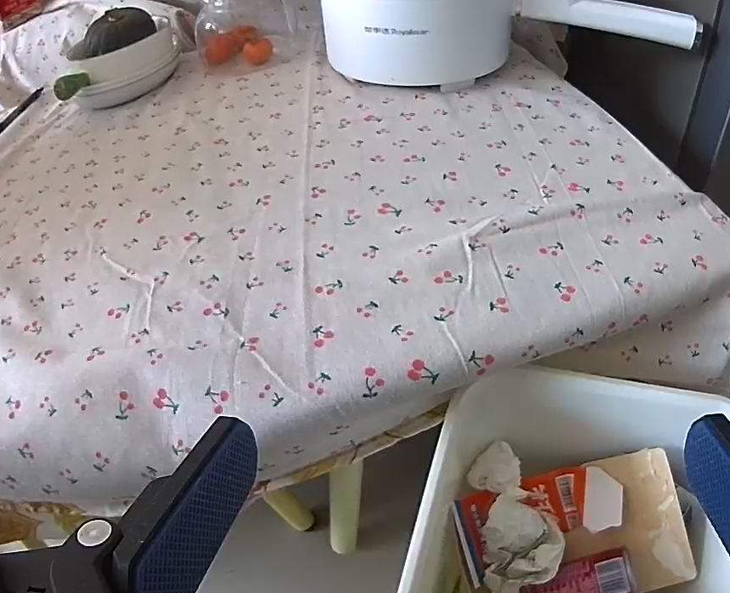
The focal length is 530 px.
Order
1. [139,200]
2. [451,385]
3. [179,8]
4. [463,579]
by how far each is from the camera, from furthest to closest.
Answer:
[179,8] → [139,200] → [463,579] → [451,385]

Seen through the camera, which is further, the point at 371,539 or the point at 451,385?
the point at 371,539

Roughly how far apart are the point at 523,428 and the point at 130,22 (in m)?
0.637

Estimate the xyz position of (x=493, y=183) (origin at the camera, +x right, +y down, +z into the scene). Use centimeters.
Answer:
(10.2, -9.1, 40.3)

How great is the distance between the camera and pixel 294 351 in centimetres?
30.6

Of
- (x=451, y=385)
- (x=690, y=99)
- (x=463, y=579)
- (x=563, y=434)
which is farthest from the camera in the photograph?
(x=690, y=99)

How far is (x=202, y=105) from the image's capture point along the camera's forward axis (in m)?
0.559

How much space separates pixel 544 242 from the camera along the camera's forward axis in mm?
347

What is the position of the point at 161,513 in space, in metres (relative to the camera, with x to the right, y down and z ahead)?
(-0.037, 0.037, 0.081)

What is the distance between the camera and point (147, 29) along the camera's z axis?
57.1 cm

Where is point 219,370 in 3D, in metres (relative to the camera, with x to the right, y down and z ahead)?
(-0.086, 0.043, 0.296)

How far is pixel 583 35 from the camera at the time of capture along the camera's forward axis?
772 mm

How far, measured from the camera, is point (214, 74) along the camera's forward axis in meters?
0.621

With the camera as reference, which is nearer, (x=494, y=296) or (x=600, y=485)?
(x=494, y=296)

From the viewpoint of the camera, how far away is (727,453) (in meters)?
0.079

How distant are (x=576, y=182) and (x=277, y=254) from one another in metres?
0.241

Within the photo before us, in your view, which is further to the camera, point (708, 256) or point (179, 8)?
point (179, 8)

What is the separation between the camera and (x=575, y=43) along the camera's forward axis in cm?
80.8

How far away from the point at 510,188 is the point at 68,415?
1.175ft

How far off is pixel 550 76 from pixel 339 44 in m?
0.243

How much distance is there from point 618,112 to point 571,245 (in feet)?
1.616

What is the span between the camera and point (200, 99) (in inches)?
22.61

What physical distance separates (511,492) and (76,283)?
359mm
